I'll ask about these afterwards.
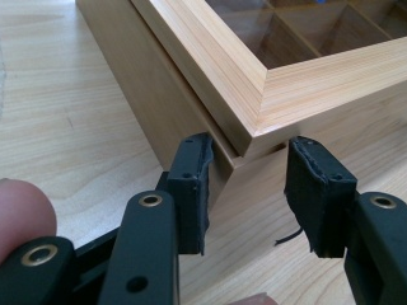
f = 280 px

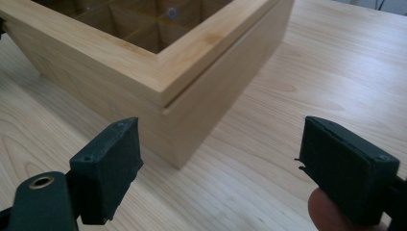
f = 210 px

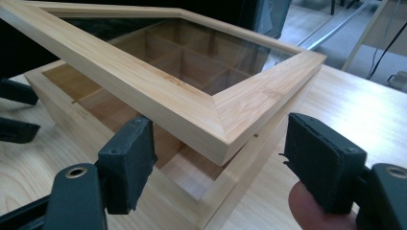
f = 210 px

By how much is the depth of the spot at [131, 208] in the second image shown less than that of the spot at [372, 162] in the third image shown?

7.6 centimeters.

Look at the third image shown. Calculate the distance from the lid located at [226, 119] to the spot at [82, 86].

Around 21.9 centimeters.

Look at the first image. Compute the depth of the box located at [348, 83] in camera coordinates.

Around 9.8 centimeters.

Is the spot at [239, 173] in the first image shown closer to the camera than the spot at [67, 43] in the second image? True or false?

True.

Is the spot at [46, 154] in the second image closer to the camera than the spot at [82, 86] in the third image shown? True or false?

True.

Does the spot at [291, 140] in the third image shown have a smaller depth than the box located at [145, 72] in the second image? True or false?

True.

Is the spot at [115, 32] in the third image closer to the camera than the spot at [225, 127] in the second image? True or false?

False.

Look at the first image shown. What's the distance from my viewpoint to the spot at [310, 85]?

Around 9.4 centimeters.

